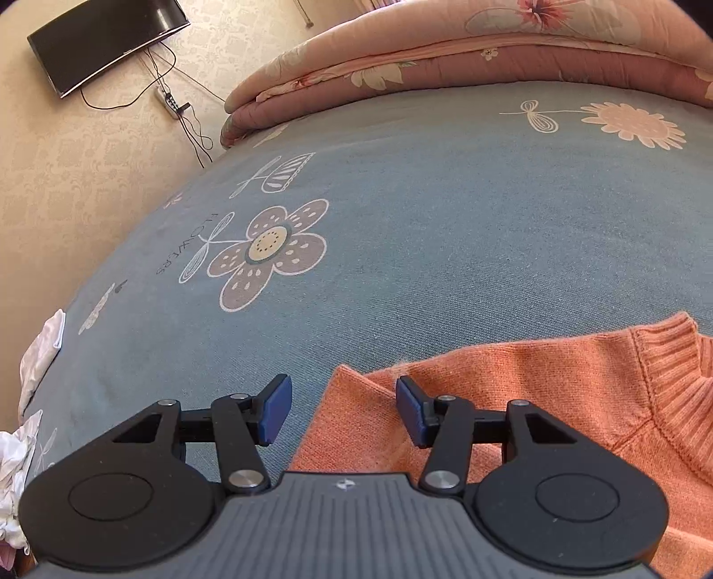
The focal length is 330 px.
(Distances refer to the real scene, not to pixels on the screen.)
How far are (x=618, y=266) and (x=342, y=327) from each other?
193 millimetres

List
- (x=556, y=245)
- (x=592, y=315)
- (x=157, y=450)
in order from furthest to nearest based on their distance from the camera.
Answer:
1. (x=556, y=245)
2. (x=592, y=315)
3. (x=157, y=450)

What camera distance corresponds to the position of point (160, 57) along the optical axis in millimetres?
1085

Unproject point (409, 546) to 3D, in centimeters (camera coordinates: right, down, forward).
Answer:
(0.9, 3.5, 3.9)

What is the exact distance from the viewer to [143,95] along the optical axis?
1105 millimetres

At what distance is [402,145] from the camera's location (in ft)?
1.276

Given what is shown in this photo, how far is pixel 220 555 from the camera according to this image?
0.037 metres

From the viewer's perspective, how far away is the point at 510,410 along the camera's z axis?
0.085 meters

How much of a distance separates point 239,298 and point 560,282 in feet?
0.884

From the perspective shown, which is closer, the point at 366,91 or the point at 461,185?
the point at 461,185

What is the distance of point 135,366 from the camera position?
1.052 ft

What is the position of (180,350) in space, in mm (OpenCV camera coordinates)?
(-161, 43, 296)

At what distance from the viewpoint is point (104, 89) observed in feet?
3.120

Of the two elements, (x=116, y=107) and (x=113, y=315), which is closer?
(x=113, y=315)

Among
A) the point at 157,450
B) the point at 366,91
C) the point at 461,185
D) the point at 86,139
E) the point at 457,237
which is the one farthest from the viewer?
the point at 86,139

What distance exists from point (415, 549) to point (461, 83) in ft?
2.232

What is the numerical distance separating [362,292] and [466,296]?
0.077 metres

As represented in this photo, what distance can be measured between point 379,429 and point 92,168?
1.583 m

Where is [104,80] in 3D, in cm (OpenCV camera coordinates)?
(-109.3, -102.5, 92.9)

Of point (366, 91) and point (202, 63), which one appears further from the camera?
point (202, 63)

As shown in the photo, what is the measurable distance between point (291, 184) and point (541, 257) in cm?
35.8

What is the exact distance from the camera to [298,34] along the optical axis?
159.7 cm

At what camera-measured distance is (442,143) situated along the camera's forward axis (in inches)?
13.82
